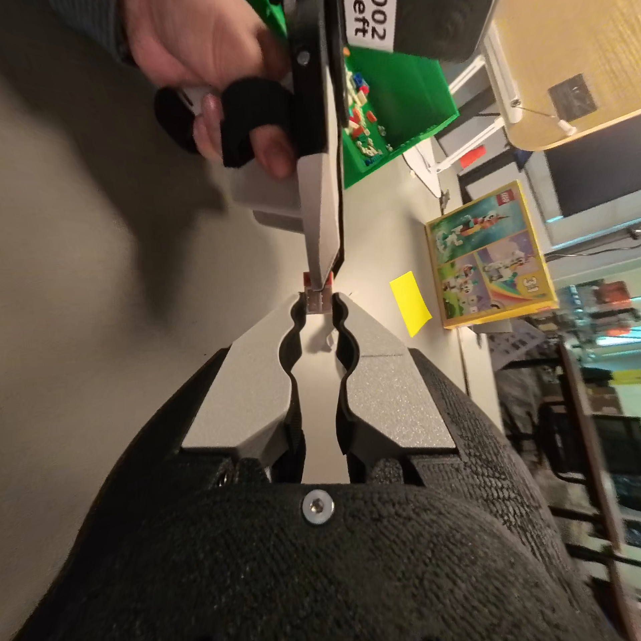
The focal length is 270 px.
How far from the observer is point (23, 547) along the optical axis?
0.319ft

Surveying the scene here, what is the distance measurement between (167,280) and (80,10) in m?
0.13

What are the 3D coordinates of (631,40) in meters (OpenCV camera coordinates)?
(0.434, -0.391, 0.375)

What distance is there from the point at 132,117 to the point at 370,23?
0.15 meters

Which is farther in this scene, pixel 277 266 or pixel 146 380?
pixel 277 266

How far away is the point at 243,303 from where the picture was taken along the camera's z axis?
18.6 centimetres

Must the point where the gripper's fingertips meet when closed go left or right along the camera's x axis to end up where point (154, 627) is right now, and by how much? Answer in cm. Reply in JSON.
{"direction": "left", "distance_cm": 2.3}

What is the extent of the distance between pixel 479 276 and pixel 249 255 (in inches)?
14.14

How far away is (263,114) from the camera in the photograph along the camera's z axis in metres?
0.12

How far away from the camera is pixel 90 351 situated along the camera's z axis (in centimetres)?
12.3

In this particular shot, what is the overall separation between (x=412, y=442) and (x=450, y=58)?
213mm

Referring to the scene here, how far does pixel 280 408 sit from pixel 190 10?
17.7 centimetres

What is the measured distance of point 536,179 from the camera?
323.1cm

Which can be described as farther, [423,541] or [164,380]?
[164,380]

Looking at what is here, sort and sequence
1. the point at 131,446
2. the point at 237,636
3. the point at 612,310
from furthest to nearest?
1. the point at 612,310
2. the point at 131,446
3. the point at 237,636

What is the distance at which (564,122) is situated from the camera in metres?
0.39

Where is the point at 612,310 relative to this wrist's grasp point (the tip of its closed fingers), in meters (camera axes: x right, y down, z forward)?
(5.130, -0.153, 4.567)

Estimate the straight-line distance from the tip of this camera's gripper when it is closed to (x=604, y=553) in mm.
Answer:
2289

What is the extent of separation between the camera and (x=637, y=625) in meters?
1.35

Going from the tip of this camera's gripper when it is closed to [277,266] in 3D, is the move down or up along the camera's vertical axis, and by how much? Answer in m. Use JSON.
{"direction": "up", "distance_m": 0.030}

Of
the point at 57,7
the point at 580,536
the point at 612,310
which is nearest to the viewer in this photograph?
the point at 57,7

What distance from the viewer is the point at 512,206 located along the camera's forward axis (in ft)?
1.28

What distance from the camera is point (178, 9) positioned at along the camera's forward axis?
12.2cm

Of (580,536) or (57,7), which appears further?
(580,536)

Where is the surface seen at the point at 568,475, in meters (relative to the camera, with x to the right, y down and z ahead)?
(2.026, 1.272, 2.201)

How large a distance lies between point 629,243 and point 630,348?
226.4 cm

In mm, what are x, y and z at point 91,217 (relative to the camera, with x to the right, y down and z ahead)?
(-116, -52, 136)
